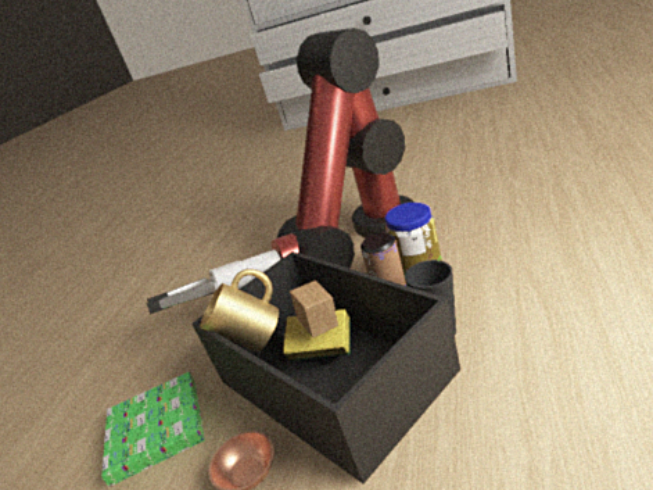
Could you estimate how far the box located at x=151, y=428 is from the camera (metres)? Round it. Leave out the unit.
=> 0.68
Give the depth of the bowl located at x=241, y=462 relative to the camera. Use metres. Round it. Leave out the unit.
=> 0.61
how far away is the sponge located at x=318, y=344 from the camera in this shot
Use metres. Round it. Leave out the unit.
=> 0.69
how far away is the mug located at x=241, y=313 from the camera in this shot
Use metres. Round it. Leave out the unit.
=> 0.67
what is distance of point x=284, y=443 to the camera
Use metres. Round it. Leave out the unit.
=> 0.62
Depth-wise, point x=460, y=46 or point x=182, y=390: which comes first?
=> point x=182, y=390
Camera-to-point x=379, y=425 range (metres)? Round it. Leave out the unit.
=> 0.54
